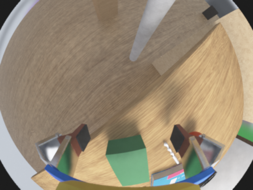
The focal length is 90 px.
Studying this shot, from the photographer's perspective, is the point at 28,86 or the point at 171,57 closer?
the point at 171,57

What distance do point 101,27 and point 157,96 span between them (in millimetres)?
1220

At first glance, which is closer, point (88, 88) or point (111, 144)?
point (111, 144)

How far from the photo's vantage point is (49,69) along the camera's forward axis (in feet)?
2.885

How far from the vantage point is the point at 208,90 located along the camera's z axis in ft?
0.358

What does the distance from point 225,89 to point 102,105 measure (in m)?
1.019

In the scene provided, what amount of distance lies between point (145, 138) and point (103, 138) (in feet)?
0.184

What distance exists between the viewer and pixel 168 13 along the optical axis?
0.898m

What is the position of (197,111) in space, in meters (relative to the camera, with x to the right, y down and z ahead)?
(0.117, 0.027, 0.111)

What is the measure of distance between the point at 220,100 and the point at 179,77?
0.145 metres

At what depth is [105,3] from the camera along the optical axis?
22.50 inches

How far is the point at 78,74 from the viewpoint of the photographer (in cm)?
92.6

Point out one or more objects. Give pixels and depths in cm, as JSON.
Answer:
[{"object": "block", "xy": [128, 160], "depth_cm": 7.8}]

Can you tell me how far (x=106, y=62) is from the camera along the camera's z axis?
3.068 feet

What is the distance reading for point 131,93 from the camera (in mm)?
989

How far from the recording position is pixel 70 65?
905 mm

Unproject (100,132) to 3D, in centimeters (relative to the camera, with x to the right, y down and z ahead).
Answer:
(-3.4, 4.9, 10.5)

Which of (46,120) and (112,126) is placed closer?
(112,126)
